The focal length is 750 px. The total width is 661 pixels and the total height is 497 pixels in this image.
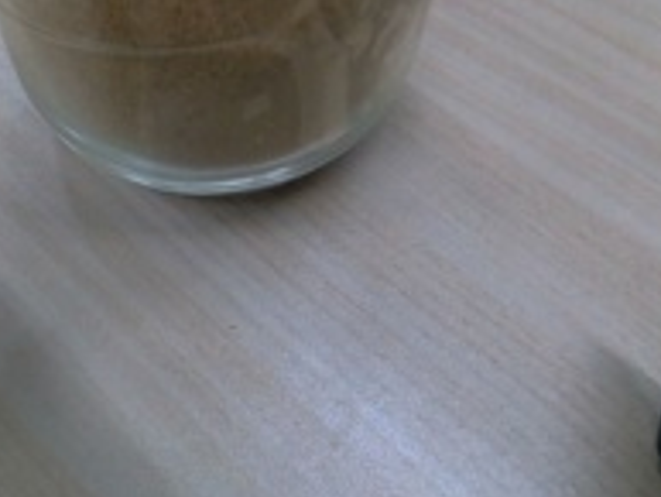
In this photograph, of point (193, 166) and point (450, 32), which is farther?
point (450, 32)

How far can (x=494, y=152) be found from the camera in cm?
11.3

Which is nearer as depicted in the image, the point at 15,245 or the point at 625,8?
the point at 15,245

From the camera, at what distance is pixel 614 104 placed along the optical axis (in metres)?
0.120

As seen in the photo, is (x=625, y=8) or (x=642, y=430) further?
(x=625, y=8)

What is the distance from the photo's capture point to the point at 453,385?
9.5 centimetres

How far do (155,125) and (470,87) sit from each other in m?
0.055

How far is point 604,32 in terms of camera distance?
127mm

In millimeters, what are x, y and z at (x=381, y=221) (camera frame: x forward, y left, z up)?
(105, -7, 4)

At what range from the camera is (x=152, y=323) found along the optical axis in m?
0.093

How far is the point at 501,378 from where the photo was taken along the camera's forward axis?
96 mm

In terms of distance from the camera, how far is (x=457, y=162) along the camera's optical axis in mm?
111

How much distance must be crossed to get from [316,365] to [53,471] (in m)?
0.034

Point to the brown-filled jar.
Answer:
[210,8]

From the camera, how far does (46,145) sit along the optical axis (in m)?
0.104

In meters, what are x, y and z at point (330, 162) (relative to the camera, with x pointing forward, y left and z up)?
(0.108, 0.000, 0.012)
